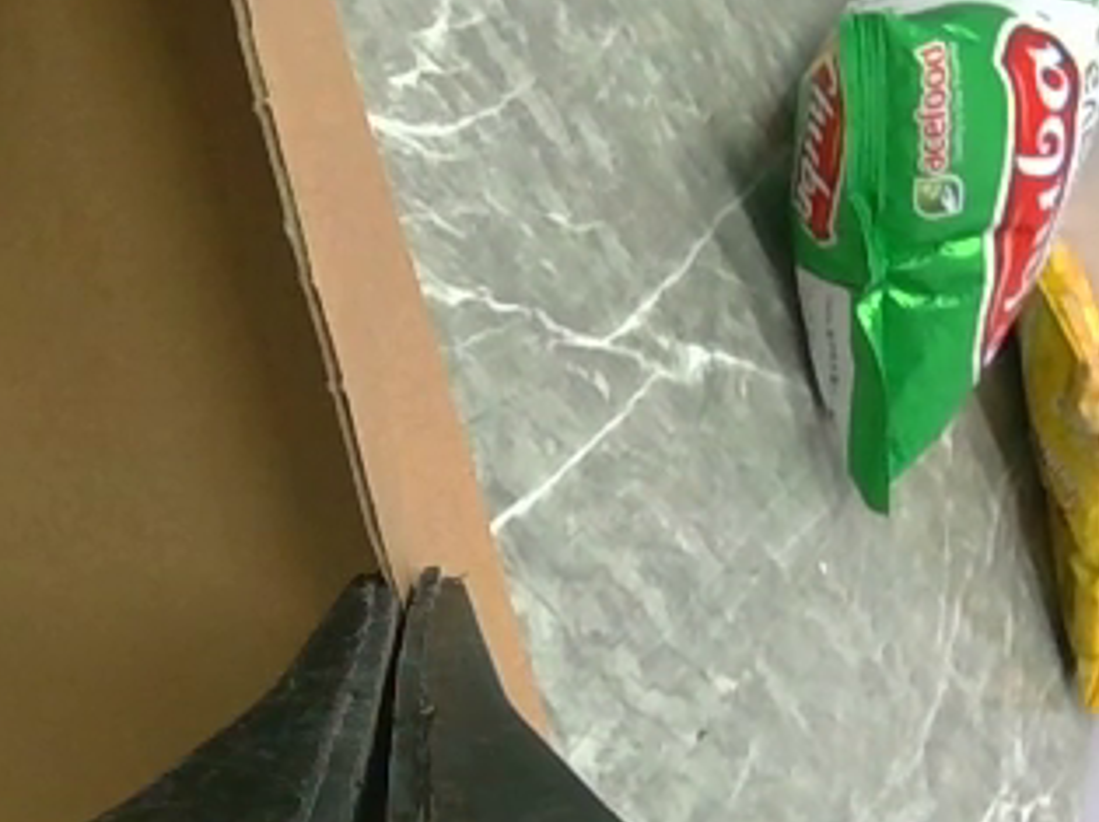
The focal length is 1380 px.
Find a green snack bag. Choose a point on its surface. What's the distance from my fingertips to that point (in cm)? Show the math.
Where the fingertips would meet: pixel (396, 612), depth: about 14.9 cm
Green snack bag: pixel (953, 96), depth: about 41.4 cm
Forward = object depth - fingertip depth = 41.4 - 14.9 = 26.5 cm
Right of the fingertips: about 15.9 cm
Down from the fingertips: about -12.3 cm
Distance = sqrt(forward^2 + right^2 + down^2) = sqrt(26.5^2 + 15.9^2 + (-12.3)^2) = 33.3 cm
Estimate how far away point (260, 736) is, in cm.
9.8
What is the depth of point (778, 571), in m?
0.47
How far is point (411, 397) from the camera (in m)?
0.15
